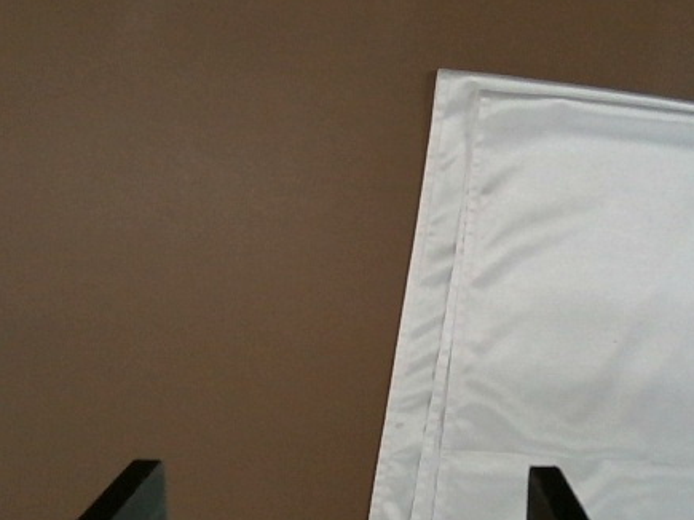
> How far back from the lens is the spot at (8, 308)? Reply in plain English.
The camera sees the spot at (8, 308) at a depth of 63.3 centimetres.
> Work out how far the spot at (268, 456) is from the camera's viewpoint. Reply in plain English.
The estimated depth of the spot at (268, 456) from the camera is 62.4 centimetres.
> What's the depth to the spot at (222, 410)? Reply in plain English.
The spot at (222, 410) sits 62.5 centimetres from the camera.
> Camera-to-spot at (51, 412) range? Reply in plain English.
The depth of the spot at (51, 412) is 63.4 centimetres.
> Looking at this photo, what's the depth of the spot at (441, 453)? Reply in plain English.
The range from the camera to the spot at (441, 453) is 61.2 centimetres.
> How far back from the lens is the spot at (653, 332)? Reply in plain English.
In this image, the depth of the spot at (653, 332) is roughly 59.7 centimetres.
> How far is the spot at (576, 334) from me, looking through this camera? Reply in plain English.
Along the camera's viewing axis, the spot at (576, 334) is 60.2 centimetres out.
